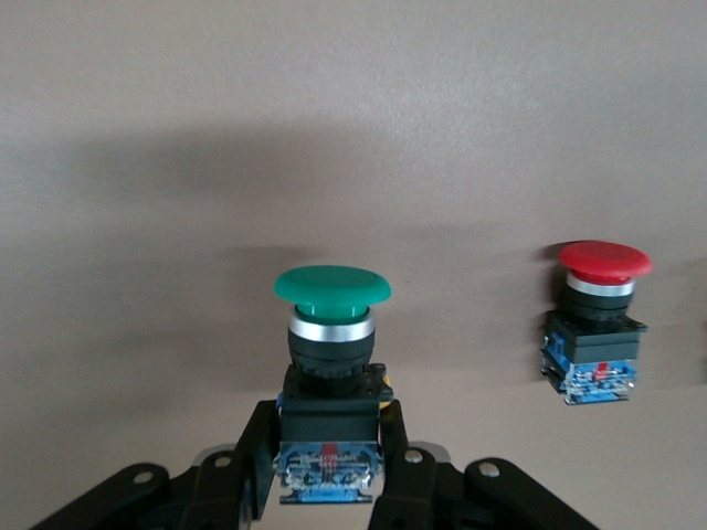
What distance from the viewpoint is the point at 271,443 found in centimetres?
14.2

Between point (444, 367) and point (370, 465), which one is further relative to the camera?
point (444, 367)

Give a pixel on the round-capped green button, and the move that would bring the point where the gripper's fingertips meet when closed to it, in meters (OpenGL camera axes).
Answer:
[331, 332], offset (0.003, 0.039, 0.032)

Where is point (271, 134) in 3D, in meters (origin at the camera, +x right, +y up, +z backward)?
(-0.037, 0.058, -0.187)

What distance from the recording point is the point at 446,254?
0.685 ft

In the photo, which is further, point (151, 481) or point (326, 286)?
point (326, 286)

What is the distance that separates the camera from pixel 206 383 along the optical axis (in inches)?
8.75

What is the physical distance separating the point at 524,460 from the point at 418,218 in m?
0.163

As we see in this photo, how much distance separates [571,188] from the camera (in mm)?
203

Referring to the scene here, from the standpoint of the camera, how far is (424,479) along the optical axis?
105 mm

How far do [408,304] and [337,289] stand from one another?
0.090 meters

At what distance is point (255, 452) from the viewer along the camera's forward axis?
4.88 inches

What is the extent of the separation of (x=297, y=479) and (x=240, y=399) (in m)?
0.096

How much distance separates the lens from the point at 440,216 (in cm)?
20.3

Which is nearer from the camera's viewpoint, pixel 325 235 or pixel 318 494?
pixel 318 494

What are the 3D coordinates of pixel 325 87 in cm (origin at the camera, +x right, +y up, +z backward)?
(-1.3, 7.7, -18.2)

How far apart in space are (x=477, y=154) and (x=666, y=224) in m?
0.106

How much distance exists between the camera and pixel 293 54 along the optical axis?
0.178m
